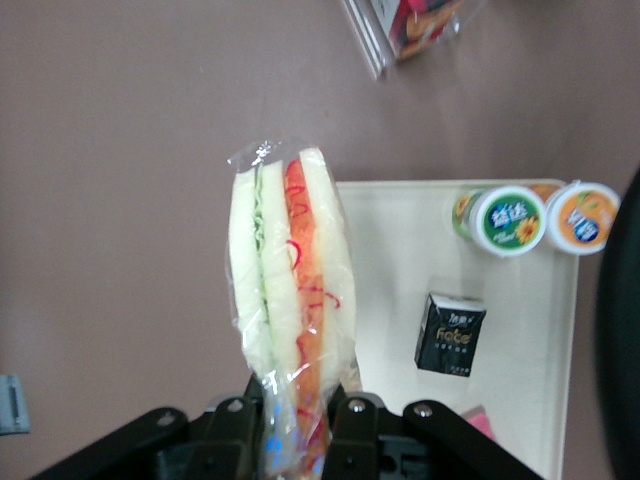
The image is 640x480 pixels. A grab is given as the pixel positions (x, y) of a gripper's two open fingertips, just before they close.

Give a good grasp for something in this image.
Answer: [[409, 325], [480, 337]]

